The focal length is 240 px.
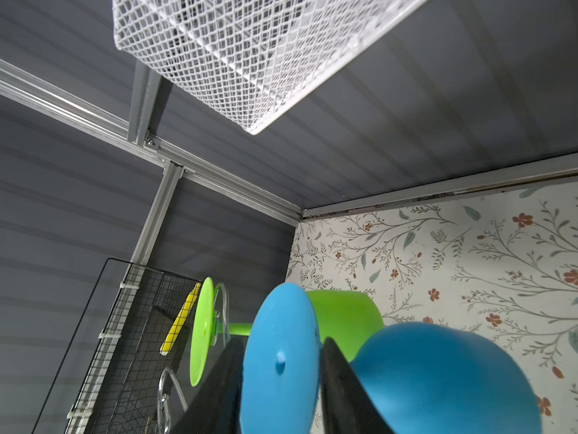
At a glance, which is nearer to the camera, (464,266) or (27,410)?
(464,266)

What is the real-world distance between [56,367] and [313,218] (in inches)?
24.49

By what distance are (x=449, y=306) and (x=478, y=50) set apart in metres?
0.301

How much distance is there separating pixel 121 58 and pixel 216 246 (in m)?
0.415

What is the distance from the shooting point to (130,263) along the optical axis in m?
0.490

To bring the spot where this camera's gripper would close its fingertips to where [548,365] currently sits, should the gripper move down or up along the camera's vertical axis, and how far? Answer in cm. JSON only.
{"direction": "down", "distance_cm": 9.9}

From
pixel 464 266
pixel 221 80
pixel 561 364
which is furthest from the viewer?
pixel 464 266

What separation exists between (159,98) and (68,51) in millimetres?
131

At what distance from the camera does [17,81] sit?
1.379 ft

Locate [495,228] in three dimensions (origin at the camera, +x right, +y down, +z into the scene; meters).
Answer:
(0.286, 0.014, 0.347)

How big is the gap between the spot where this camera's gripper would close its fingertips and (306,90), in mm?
131

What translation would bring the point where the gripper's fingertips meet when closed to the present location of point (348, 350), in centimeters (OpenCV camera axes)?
(5.6, 6.3, 12.5)

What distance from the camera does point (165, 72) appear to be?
0.541ft

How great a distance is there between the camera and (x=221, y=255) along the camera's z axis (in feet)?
2.100

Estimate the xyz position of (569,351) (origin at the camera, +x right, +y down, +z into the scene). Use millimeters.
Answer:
(290, 130, 265)

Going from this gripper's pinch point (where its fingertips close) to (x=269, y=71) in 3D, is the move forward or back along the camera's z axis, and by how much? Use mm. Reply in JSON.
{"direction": "forward", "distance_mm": 49}

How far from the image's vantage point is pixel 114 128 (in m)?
0.503

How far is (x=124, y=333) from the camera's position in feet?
1.601

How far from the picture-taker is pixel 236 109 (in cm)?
18.3

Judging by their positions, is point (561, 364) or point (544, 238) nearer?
point (561, 364)

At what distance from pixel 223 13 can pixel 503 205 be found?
41.0 cm

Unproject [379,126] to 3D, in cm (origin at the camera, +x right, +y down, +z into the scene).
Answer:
(13.2, -12.4, 35.9)

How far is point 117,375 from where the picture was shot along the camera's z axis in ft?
1.561

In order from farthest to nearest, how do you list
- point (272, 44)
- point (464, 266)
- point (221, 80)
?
1. point (464, 266)
2. point (221, 80)
3. point (272, 44)

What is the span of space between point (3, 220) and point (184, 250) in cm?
31.3

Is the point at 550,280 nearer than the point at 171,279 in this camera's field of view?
Yes

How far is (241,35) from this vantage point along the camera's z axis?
126mm
